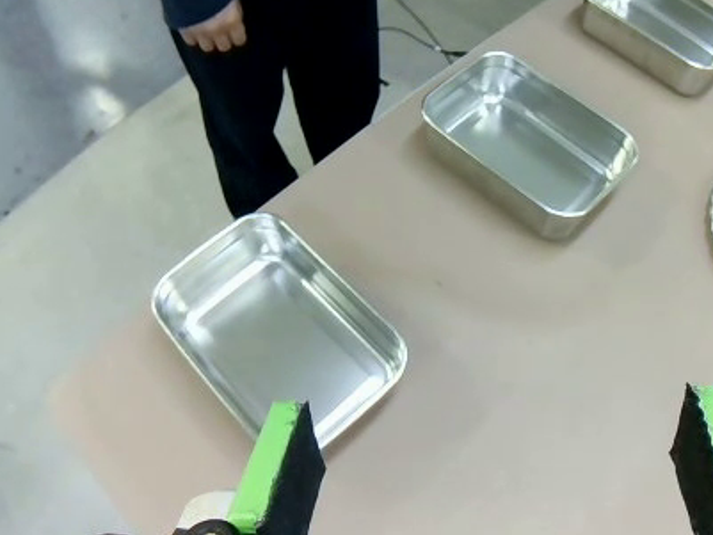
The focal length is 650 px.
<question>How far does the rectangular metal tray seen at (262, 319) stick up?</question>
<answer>47 mm.</answer>
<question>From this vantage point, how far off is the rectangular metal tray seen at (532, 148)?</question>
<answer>621 mm.</answer>
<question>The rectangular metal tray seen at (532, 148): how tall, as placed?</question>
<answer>53 mm.</answer>
